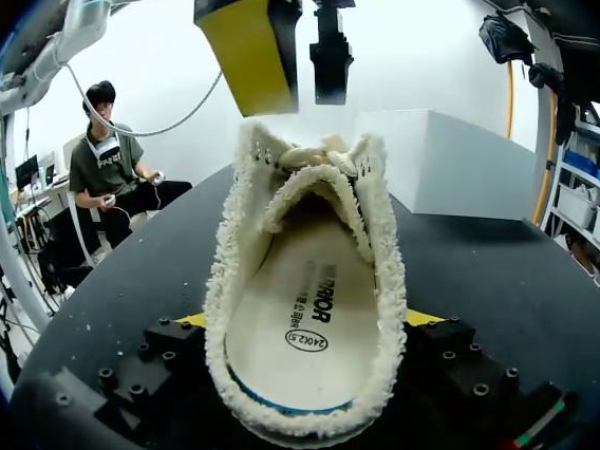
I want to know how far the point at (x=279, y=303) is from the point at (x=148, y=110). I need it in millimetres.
1907 mm

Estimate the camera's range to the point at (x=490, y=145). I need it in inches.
8.6 in

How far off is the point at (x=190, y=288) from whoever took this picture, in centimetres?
14.2 cm

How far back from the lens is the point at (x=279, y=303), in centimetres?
9.8 cm

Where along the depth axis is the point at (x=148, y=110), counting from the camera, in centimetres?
126.5 cm

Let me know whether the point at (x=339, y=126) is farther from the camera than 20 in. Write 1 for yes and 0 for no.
1

